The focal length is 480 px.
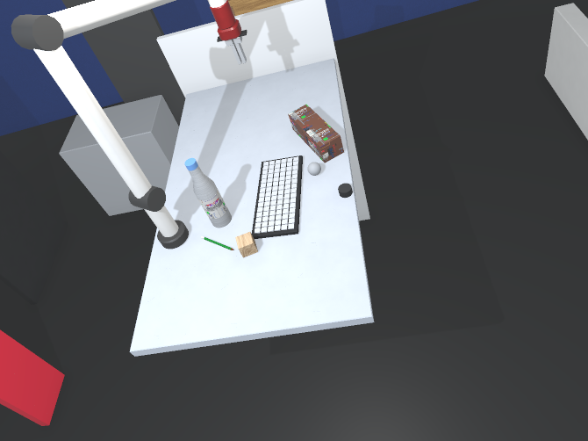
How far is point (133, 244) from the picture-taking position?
9.236 ft

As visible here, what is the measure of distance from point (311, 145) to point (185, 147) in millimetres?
480

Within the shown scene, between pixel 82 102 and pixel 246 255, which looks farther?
pixel 246 255

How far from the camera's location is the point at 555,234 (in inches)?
85.54

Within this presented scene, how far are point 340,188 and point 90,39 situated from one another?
1.91 meters

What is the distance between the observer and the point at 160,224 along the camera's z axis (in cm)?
131.9

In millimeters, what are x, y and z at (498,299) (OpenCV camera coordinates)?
(859, 329, 2044)

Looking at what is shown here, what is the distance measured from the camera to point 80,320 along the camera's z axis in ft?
8.34

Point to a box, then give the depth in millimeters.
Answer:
(316,133), 1446 millimeters

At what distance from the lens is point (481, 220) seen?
7.619 feet

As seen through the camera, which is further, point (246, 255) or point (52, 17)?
point (246, 255)

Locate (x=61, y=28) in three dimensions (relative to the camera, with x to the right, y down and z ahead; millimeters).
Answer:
(-454, -375, 939)

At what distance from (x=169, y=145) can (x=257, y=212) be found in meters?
1.58

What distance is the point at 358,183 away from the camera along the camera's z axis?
2.30 metres

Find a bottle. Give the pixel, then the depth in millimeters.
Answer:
(208, 195), 1288 millimeters

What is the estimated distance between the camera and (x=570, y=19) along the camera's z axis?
2.45 metres

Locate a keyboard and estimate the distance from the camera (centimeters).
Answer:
(278, 198), 137.8 centimeters

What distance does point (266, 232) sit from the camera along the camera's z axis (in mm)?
1309

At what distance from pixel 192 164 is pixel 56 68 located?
37.8 cm

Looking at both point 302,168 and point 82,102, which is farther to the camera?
point 302,168

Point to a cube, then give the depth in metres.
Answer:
[247,244], 1.258 metres
